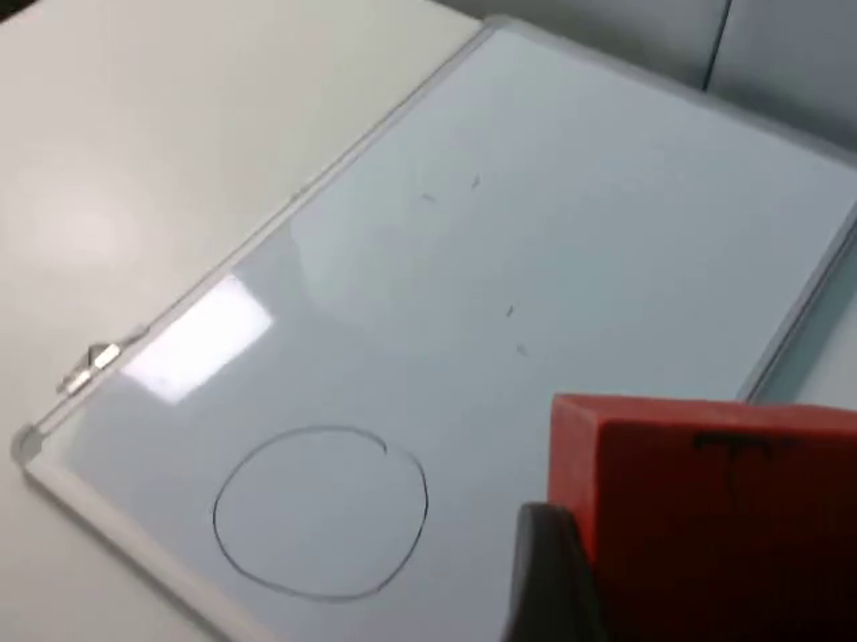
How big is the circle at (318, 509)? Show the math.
Physical size ≈ 13.3 cm
Opposite edges: (224, 481), (418, 539)
Size in pixels = sqrt((418 - 224)^2 + (539 - 481)^2) = 202 px
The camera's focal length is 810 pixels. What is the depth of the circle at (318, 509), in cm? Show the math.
Depth = focal length * physical size / size in pixels = 810 * 13.3 / 202 = 53.3 cm
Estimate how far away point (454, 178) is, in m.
0.68
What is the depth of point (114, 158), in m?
0.72
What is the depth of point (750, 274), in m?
0.61
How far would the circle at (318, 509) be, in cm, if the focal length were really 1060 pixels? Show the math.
Depth = focal length * physical size / size in pixels = 1060 * 13.3 / 202 = 69.8 cm
